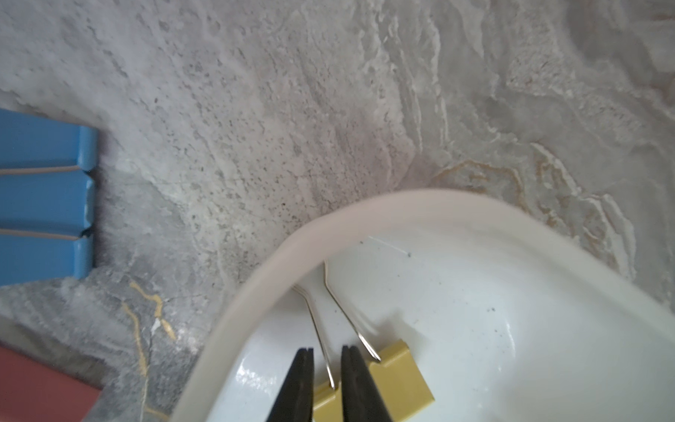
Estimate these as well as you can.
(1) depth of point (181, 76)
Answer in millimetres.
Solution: It's 89 mm away.
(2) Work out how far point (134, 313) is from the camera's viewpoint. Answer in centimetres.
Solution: 9.6 cm, roughly.
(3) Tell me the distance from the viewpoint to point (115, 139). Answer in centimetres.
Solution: Approximately 8.8 cm.
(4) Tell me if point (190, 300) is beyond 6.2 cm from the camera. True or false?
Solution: true
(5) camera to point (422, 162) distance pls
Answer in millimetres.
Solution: Roughly 114 mm.
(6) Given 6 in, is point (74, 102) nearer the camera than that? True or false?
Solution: true
